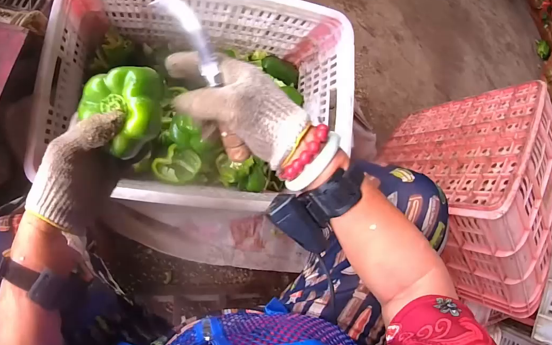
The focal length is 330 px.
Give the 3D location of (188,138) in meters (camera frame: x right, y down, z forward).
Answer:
(-0.166, -0.065, 0.610)

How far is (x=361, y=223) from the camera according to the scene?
309mm

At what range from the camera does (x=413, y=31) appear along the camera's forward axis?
943 millimetres

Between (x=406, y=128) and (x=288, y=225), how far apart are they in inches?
26.12

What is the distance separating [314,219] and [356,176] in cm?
5.9

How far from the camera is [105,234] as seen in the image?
2.226 ft

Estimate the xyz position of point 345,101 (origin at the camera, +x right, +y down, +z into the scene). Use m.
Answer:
(0.123, -0.120, 0.548)

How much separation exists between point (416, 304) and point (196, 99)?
276 mm

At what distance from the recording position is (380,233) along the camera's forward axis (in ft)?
0.997

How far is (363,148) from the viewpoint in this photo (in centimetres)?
87.3

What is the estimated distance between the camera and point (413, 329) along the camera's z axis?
0.248 metres

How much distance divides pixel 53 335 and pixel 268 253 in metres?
0.597

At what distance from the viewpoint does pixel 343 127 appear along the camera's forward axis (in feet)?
1.798

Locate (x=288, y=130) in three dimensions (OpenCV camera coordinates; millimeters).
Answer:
(11, -36, 289)

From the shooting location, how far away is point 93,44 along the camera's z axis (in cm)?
56.7

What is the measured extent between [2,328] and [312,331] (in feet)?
0.936

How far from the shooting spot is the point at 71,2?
0.423m
